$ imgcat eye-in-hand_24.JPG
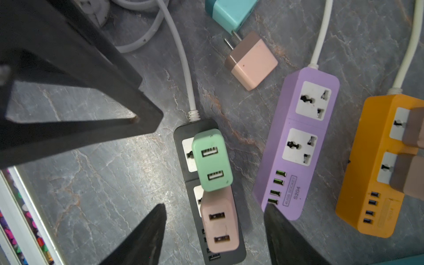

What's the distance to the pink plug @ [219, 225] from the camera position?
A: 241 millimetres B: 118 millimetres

B

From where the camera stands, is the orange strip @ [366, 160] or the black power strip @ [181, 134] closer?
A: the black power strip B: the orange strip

A

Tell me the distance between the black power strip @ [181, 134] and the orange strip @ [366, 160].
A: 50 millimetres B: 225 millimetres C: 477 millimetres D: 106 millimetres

B

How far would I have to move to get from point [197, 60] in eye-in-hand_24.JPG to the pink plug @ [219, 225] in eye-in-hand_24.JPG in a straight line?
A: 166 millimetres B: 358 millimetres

A

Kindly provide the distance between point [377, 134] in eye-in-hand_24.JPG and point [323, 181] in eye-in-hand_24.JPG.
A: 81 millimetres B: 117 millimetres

A

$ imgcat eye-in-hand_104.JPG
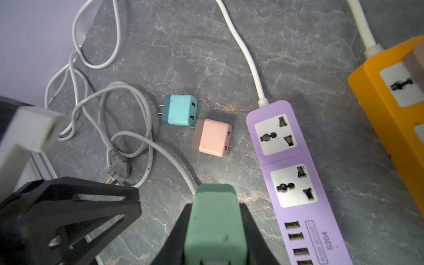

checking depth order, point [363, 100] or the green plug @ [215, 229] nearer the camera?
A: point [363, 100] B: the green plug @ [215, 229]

B

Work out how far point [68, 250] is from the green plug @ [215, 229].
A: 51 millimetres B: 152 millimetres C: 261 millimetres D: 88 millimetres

B

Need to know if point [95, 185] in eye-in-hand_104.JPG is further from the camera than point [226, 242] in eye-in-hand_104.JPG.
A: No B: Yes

B

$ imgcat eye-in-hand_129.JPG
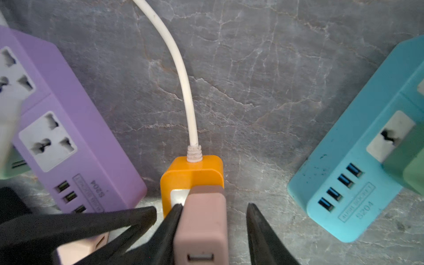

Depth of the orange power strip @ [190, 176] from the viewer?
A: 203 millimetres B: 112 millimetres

B

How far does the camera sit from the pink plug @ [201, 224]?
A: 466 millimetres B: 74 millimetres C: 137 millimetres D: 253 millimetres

B

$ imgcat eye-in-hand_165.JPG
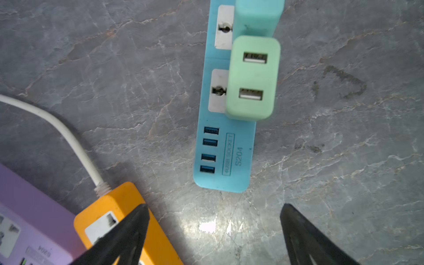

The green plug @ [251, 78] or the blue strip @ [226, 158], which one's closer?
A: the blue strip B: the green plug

B

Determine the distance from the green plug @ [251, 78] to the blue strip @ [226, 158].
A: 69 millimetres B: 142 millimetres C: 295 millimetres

A

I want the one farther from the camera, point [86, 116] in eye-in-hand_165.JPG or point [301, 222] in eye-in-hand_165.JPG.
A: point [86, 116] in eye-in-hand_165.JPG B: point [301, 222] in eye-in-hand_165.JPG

A

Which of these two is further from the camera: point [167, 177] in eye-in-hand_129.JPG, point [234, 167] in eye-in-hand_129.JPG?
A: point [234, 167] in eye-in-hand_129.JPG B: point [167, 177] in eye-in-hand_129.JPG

A

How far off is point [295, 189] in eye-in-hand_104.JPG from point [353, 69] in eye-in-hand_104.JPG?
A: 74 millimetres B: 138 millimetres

B

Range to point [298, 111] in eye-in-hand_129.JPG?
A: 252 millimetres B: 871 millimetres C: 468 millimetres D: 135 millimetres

D

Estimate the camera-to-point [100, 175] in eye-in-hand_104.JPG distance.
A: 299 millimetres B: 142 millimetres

A

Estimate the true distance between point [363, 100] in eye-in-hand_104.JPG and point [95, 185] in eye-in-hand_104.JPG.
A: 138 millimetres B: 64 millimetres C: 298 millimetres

C

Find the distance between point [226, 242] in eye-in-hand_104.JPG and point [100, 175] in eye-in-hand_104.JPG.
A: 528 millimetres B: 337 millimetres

B

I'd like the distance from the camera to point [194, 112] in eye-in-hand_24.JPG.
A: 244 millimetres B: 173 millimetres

B

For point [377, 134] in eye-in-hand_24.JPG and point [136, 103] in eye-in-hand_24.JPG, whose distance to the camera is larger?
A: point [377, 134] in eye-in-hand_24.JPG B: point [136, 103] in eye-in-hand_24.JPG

A

